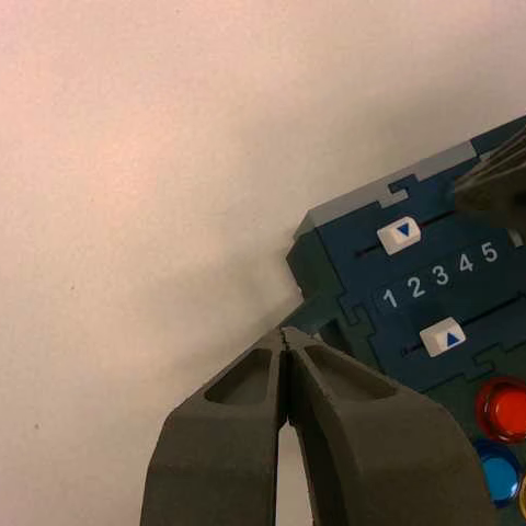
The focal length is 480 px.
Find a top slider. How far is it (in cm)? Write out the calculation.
Pixel: (400, 232)
Endpoints: (382, 243), (418, 225)
Size in the image = √((418 - 382)² + (243 - 225)²) = 40 px
Real size ≈ 1.9 cm
Distance = focal length × real size / size in the image = 480 × 1.9 / 40 = 22.8 cm
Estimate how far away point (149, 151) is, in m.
0.339
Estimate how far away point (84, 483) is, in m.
0.310
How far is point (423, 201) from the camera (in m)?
0.252
